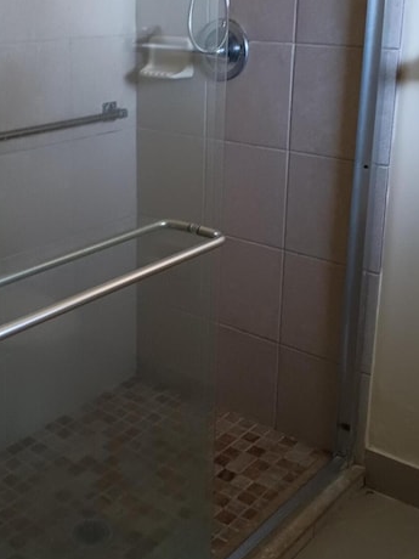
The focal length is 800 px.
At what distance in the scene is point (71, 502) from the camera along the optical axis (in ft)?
5.05

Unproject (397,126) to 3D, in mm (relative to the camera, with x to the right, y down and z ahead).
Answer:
(425, -346, 1835)

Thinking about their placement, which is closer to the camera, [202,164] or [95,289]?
[95,289]

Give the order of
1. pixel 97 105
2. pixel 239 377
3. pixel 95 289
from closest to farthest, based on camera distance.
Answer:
pixel 95 289
pixel 97 105
pixel 239 377

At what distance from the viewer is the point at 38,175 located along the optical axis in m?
1.49

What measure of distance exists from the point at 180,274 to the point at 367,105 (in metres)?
0.61

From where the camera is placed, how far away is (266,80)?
1988 millimetres

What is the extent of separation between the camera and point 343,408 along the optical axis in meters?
2.12

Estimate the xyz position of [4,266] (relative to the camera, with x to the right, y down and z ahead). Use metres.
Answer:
(-0.36, -0.02, 1.40)

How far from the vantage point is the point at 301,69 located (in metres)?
1.93

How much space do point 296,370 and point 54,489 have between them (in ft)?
2.82

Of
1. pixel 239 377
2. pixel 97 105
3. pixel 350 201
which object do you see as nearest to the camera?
pixel 97 105

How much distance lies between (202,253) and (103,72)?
1.35 ft

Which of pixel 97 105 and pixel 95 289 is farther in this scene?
pixel 97 105

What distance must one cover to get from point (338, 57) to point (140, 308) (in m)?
0.75

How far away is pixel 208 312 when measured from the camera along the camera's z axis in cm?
172

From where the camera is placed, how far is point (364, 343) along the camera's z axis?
2.05 metres

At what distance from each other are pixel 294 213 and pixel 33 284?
85 centimetres

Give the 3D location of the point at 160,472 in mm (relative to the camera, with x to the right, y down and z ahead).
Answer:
(-102, 392, 1690)

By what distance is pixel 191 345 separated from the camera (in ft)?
5.78

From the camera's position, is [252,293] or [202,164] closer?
[202,164]

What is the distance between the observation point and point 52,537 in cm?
149

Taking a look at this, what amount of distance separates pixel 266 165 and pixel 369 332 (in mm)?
485
